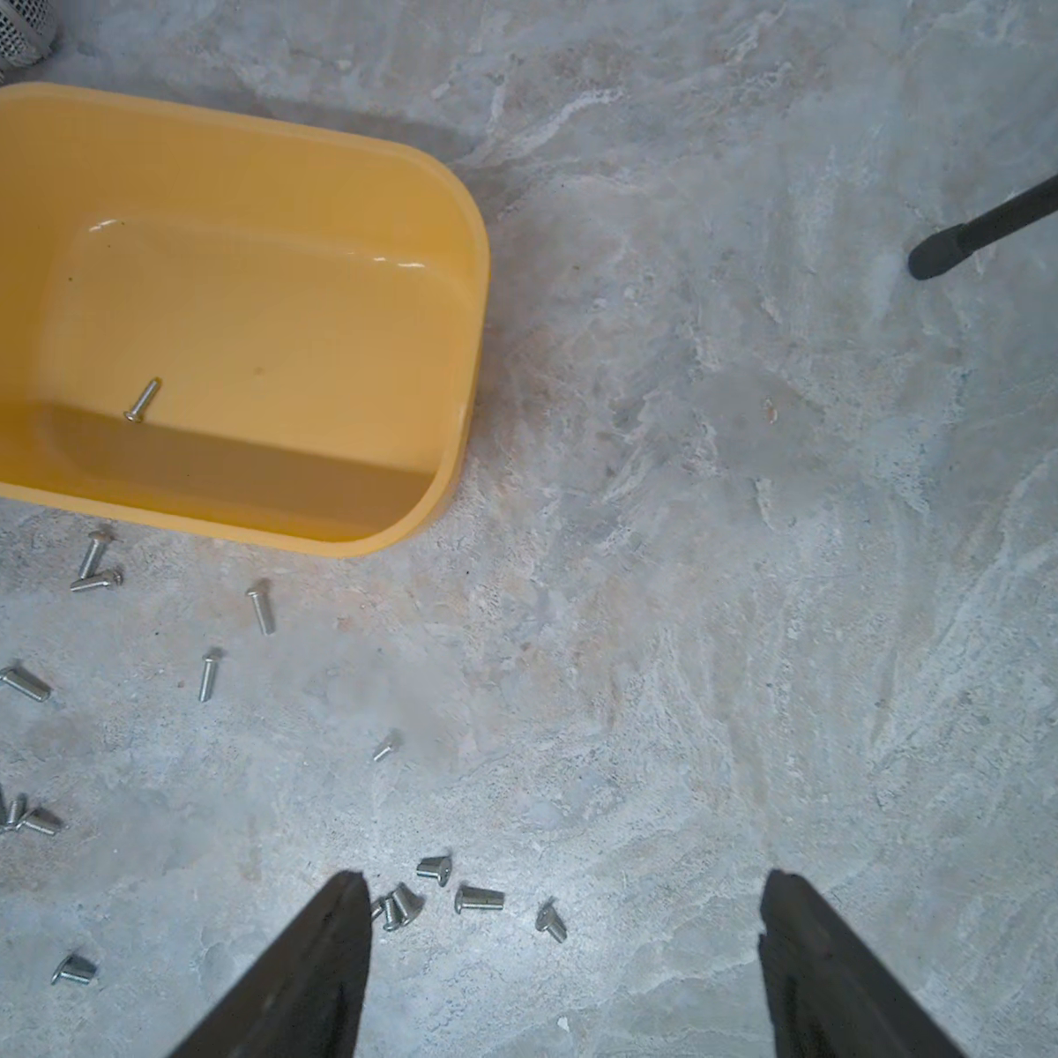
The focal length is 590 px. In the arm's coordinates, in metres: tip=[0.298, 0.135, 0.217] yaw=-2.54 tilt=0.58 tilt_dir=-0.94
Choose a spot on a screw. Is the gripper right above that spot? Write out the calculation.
Screw: pixel (11, 677)
Spot straight below the gripper: (575, 717)
Offset right in the image ≈ -0.289 m
Offset up in the image ≈ 0.016 m
Image right, in the arm's axes = (cos(yaw), sin(yaw)) = (cos(-2.54), sin(-2.54)) = (-0.824, -0.566)
Image up, in the arm's axes = (-sin(yaw), cos(yaw)) = (0.566, -0.824)
Move = offset right * image right + offset up * image up = -0.289 * (-0.824, -0.566) + 0.016 * (0.566, -0.824) = (0.247, 0.150) m
Target = tip + move = (0.298, 0.135) + (0.247, 0.150) = (0.545, 0.285) m
Length of the move = sqrt(0.247^2 + 0.150^2) = 0.289 m
Lined up (within 0.02 m)? 0.289 >= 0.02, so no
